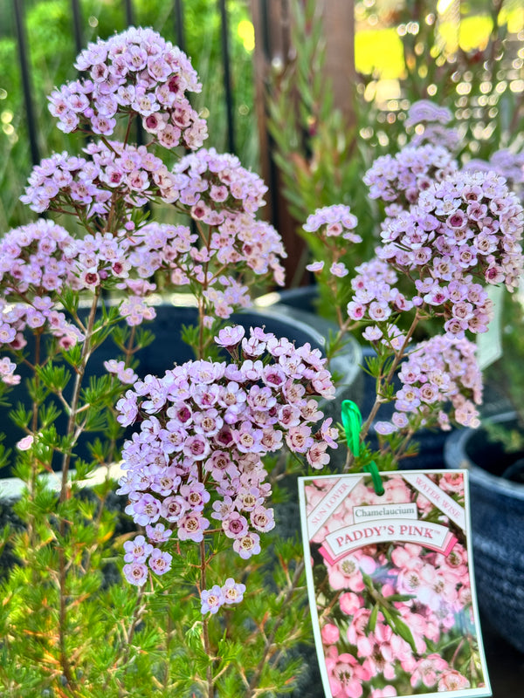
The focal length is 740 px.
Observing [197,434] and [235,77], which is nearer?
[197,434]

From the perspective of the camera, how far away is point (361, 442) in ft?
2.01

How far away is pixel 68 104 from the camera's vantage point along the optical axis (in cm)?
57

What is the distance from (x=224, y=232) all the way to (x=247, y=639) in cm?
37

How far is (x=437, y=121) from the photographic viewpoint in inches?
40.9

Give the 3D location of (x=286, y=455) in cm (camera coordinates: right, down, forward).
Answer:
(2, 11, 73)

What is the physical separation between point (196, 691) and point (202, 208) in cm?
47

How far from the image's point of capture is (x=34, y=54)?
3.21 meters

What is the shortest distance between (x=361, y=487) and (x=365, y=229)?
0.91 m

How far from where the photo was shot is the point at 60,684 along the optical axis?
609 millimetres

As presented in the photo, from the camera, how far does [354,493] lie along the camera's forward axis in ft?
1.97

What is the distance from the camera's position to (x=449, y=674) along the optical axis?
58 centimetres

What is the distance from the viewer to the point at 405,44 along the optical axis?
1340 millimetres

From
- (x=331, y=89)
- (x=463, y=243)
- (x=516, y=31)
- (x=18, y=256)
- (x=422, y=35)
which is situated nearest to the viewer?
(x=463, y=243)

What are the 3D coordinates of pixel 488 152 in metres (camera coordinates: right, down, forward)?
(0.40, -0.34, 1.30)

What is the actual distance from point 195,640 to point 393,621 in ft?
0.54

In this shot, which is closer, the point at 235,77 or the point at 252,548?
the point at 252,548

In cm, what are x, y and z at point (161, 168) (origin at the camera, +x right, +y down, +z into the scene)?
(-8, -14, 59)

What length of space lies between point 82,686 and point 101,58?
483 millimetres

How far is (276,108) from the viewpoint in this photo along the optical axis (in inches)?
54.4

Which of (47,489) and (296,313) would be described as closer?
(47,489)

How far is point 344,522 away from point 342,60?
1.27 meters

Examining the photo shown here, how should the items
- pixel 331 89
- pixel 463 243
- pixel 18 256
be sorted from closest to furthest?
pixel 463 243 < pixel 18 256 < pixel 331 89
